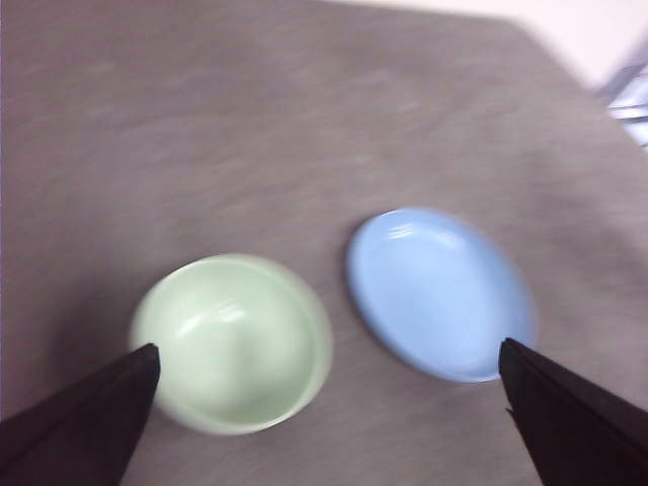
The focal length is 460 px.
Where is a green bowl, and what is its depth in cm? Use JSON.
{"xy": [239, 328], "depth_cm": 40.3}
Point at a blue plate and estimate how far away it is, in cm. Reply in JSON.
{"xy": [439, 294], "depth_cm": 49.5}
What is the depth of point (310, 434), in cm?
37.2
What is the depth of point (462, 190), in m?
0.627
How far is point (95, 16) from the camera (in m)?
0.569
